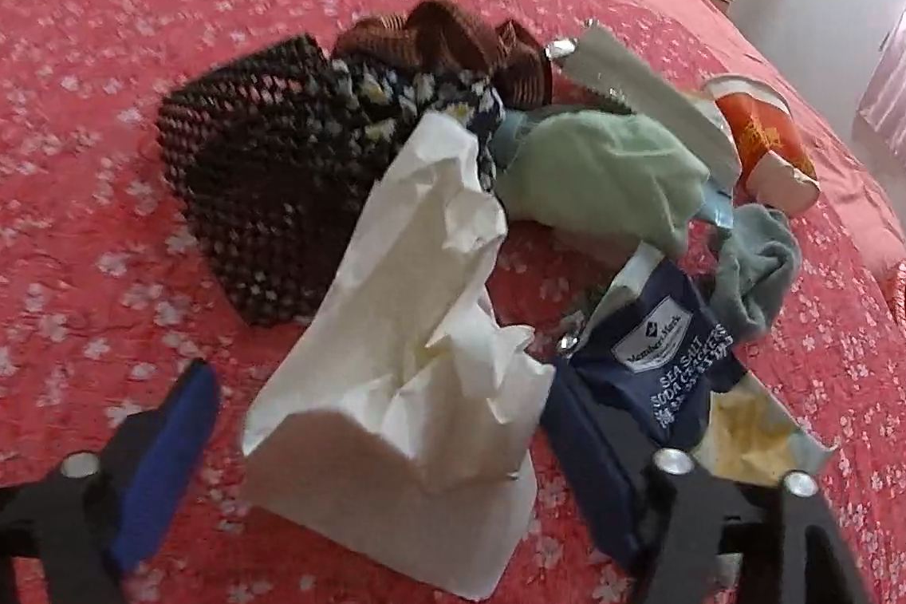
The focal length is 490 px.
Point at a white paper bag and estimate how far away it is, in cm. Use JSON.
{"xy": [388, 436], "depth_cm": 8.2}
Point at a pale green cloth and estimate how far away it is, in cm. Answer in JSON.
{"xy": [592, 173], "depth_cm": 15.0}
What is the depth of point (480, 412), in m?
0.085
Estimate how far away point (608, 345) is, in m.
0.134
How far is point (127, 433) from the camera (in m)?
0.074
